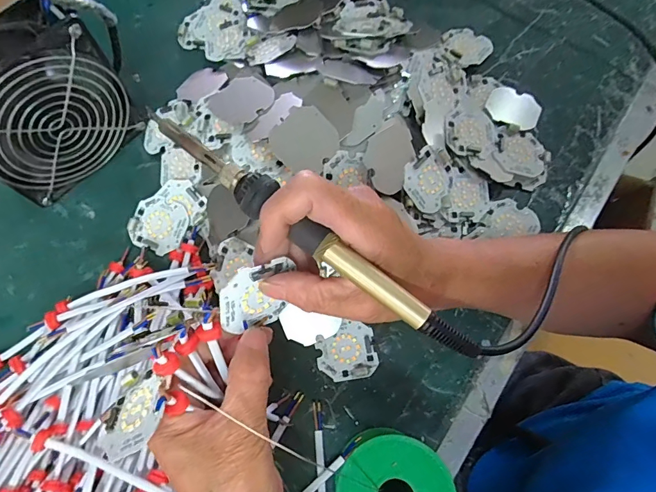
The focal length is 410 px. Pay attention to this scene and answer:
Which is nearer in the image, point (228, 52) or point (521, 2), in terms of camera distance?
point (228, 52)

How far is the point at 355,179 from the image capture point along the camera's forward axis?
0.329 metres

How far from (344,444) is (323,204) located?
0.200 meters

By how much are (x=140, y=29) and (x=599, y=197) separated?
462mm

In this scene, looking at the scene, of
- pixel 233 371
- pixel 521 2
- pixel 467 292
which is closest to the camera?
pixel 233 371

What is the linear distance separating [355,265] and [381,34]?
0.804ft

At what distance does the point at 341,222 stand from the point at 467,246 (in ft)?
0.370

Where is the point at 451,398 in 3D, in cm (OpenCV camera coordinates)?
(9.5, 11.8, 31.4)

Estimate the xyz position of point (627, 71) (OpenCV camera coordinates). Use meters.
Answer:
(0.283, -0.163, 0.413)

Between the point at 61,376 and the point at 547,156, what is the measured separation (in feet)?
1.407

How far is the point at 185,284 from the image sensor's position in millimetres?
319

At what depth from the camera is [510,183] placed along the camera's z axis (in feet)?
1.219

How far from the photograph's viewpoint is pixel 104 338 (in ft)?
0.998

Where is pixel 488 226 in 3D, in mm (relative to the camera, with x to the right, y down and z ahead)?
(135, -15, 356)

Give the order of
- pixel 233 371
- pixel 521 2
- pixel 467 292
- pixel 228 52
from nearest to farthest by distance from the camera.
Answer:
pixel 233 371 → pixel 467 292 → pixel 228 52 → pixel 521 2

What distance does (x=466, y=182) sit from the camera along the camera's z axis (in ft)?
1.183

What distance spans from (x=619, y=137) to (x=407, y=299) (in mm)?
310

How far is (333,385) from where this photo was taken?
1.034ft

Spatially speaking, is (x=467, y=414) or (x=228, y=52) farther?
(x=228, y=52)

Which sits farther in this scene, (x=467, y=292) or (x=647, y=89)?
(x=647, y=89)

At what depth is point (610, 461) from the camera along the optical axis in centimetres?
24.3

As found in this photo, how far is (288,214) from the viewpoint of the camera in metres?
0.192

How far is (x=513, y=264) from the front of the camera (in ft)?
0.873
